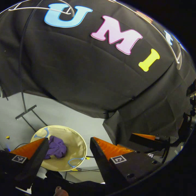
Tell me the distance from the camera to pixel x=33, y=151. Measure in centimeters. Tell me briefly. Roughly 6.2 centimetres from the viewpoint.
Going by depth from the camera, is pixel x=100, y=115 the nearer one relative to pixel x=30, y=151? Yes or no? No
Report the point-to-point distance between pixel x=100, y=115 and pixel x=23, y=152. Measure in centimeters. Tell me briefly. Roughly 75.1 centimetres in a straight line.
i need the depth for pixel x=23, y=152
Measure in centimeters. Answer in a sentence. Its depth is about 5.1 centimetres.
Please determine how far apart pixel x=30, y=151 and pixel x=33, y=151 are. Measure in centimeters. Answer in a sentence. I'd say 0.4 centimetres.
